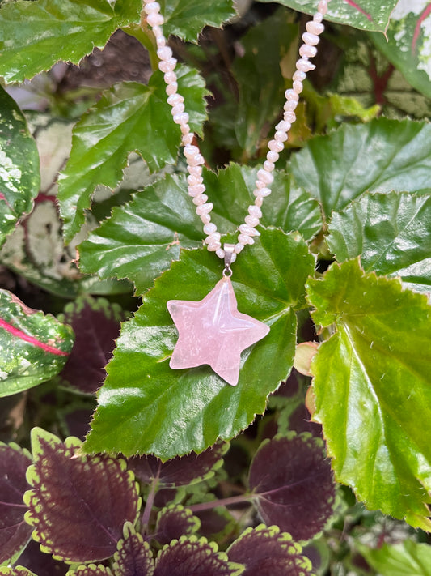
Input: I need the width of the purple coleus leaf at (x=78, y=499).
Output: Roughly 1.4 inches
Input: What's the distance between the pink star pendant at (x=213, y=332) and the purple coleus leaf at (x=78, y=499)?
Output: Roughly 2.7 inches
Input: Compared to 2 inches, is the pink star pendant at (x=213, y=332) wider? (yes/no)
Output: No
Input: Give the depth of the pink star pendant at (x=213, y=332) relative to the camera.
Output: Roughly 8.5 inches
